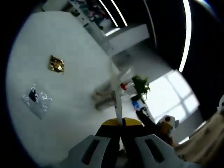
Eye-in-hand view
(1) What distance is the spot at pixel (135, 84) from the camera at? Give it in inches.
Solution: 40.7 inches
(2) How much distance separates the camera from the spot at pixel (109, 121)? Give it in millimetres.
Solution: 99 millimetres
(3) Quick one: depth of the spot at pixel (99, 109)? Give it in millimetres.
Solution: 279 millimetres
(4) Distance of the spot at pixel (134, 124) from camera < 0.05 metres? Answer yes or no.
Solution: no
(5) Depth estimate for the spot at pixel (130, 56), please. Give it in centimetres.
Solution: 308.5 centimetres
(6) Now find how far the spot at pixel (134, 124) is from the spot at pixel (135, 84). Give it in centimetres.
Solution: 97.3 centimetres
